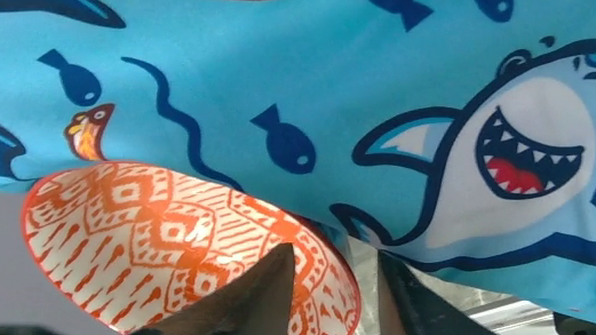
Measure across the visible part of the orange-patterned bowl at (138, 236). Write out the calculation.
Actual size ≈ 11.4 cm
Edge pixels: (20, 227), (360, 293)
Size in pixels = √((360 - 20)² + (293 - 227)²) = 346 px
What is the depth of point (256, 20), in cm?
8.9
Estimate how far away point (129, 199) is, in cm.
18.0
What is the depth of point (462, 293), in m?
0.232
